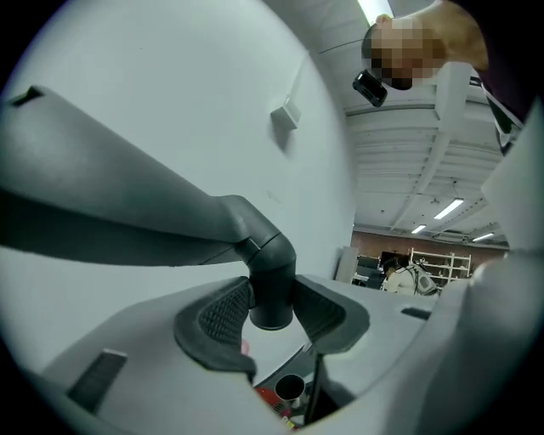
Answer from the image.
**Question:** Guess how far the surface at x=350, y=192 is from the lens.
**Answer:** ~4.4 feet

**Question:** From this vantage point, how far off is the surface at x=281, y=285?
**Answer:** ~0.3 feet

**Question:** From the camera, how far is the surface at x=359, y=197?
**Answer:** ~10.2 feet

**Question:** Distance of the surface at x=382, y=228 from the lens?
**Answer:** ~15.0 feet

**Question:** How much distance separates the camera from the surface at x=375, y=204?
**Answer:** ~10.4 feet

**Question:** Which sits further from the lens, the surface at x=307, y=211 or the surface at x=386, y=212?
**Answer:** the surface at x=386, y=212

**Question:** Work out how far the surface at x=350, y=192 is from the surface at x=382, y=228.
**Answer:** ~16.9 feet

